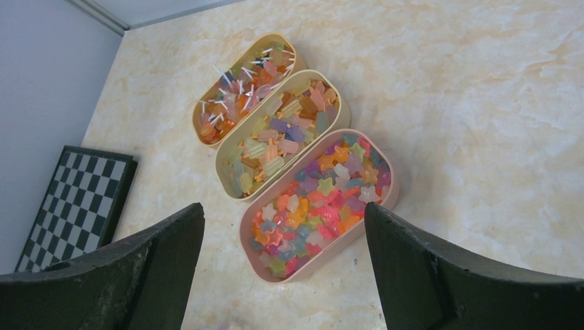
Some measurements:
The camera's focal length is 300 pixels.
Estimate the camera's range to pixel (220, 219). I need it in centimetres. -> 43.1 centimetres
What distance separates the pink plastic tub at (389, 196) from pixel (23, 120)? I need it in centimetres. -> 81.3 centimetres
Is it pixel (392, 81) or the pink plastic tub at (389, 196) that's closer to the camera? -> The pink plastic tub at (389, 196)
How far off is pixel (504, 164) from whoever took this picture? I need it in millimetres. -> 276 millimetres
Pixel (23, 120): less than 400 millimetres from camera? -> No
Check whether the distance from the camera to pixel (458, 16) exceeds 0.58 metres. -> No
